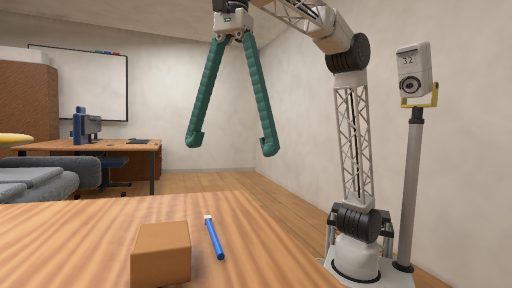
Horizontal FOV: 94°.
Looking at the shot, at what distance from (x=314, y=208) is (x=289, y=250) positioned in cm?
270.0

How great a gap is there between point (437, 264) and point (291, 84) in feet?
10.050

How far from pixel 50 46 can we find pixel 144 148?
2.924 metres

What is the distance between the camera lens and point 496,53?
1.505 meters

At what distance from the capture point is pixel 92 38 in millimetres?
4429

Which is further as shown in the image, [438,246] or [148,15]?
[148,15]

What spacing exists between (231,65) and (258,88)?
5124 millimetres

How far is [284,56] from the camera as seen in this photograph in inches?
170.24

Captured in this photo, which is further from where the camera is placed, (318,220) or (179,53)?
(179,53)

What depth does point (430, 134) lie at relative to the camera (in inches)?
74.13

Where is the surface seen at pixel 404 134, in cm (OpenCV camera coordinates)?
(130.5, -8.3, 209.2)

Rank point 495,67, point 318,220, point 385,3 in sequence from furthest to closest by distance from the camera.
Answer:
point 318,220 > point 385,3 > point 495,67

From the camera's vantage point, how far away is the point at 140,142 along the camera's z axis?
377.0cm

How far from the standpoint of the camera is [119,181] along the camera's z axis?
4.242 m

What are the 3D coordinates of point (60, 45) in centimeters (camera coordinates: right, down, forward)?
(-351.3, -177.0, 427.9)

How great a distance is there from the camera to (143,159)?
14.236 feet

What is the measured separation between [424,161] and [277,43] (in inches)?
139.15

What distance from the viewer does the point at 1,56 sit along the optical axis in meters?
3.671

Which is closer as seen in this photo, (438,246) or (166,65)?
(438,246)

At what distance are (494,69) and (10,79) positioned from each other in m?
5.755

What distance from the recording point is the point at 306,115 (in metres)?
3.605

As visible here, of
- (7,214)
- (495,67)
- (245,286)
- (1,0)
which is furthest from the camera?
(1,0)

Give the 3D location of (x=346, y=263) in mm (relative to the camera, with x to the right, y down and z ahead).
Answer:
(386, 509, 1015)
